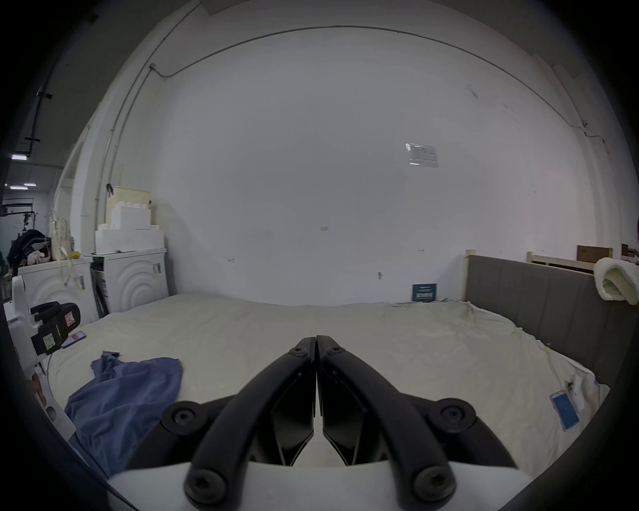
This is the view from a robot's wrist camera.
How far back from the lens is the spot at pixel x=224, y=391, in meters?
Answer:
0.373 m.
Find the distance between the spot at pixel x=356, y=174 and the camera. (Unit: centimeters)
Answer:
109.4 cm.
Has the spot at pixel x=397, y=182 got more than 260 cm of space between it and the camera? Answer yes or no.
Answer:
No.
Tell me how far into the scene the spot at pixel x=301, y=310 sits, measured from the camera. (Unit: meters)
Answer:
1.041 m.
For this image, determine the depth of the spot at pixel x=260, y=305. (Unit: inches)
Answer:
42.9 in.
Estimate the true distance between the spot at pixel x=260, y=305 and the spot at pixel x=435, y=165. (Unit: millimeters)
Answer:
1460 mm.
